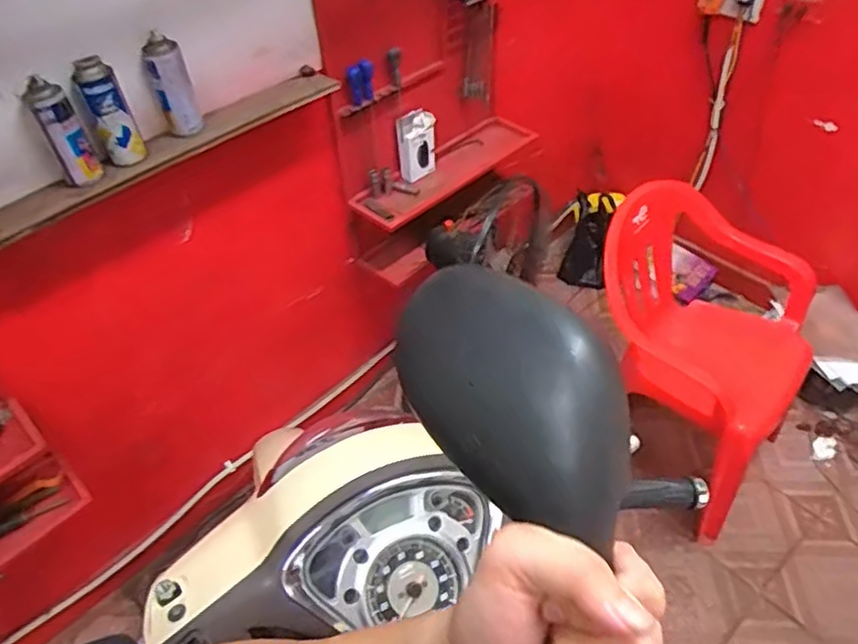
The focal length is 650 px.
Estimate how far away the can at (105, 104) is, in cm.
108.5
